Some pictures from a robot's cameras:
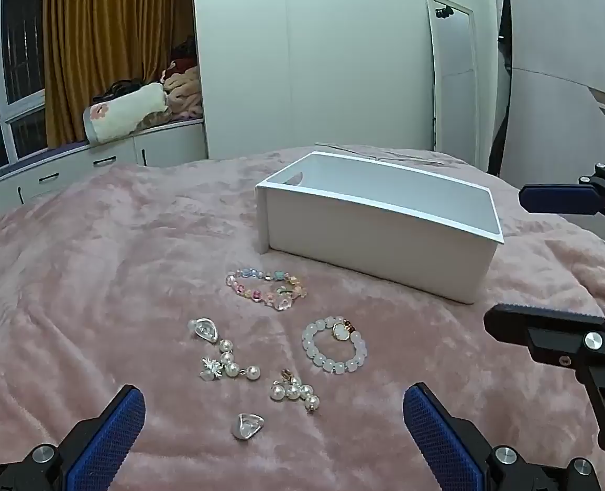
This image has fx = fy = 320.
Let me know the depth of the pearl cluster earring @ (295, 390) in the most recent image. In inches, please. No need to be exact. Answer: 9 inches
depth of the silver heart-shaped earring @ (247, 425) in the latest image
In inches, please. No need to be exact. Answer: 8 inches
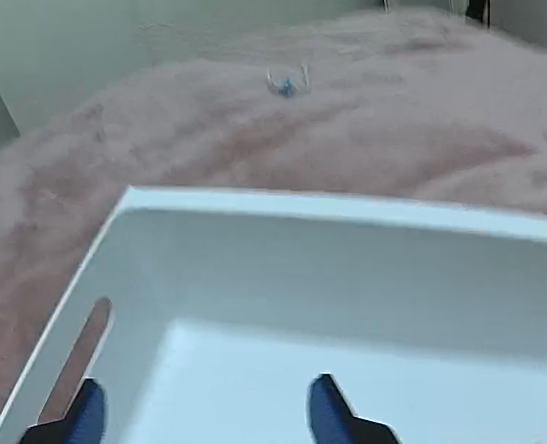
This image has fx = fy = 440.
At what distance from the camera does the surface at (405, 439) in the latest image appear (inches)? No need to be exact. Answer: 8 inches
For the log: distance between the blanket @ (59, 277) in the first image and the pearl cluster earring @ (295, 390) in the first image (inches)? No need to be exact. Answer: 12 inches
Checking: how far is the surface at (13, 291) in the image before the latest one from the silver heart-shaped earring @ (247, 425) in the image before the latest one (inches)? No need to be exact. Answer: 13 inches
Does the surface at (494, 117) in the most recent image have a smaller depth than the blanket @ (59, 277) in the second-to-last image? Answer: no
